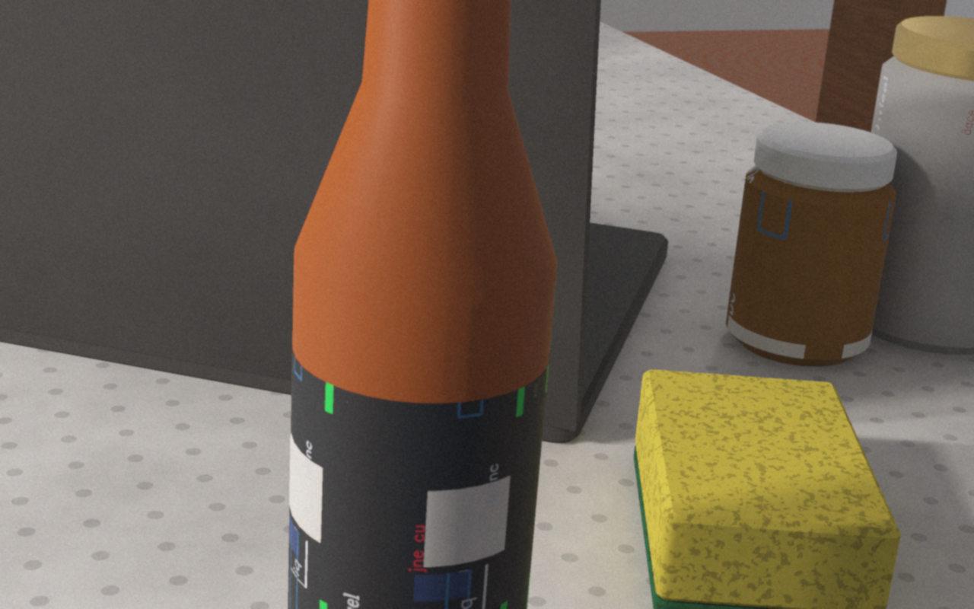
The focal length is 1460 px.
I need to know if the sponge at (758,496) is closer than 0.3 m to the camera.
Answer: Nope.
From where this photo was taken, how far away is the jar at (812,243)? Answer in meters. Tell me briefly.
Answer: Around 0.611 m.
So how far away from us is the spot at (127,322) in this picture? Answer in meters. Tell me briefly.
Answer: 0.579 m from the camera.
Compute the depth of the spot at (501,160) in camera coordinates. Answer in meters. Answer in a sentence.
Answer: It's 0.312 m away.
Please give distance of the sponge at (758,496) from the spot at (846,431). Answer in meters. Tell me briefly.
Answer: About 0.063 m, straight-line.
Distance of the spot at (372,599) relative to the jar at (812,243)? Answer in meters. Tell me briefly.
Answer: roughly 0.334 m
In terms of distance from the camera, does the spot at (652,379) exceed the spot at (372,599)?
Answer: Yep.
